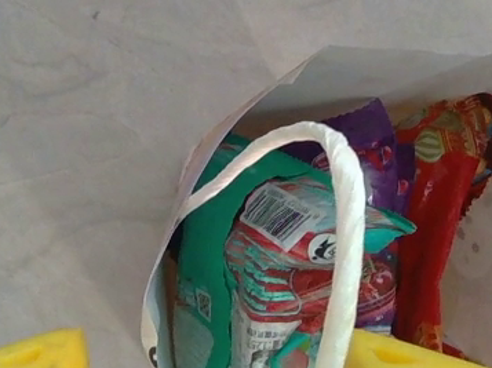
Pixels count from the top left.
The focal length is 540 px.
Q: Which sideways direction should the gripper take to stay clear of the purple packet at (379, 134)?
A: left
Q: If the fingertips moved straight toward the red packet at (441, 214) and could travel 8 centimeters, would they fall short of it? True or false?
A: True.
Q: When the red packet at (441, 214) is moved to the purple packet at (379, 134), is the motion up or down in the image?
A: up
